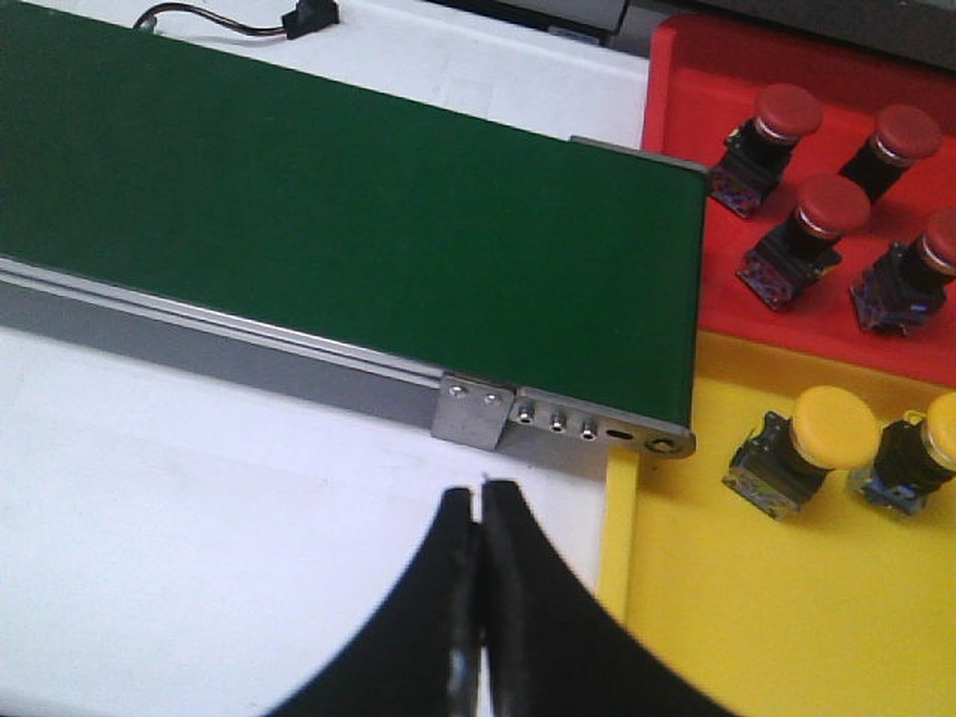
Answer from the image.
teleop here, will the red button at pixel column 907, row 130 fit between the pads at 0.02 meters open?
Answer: No
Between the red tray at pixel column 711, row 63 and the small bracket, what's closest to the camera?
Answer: Pretty sure it's the small bracket.
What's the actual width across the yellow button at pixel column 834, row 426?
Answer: Somewhere near 0.037 meters.
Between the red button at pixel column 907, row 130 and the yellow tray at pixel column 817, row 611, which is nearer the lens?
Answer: Should be the yellow tray.
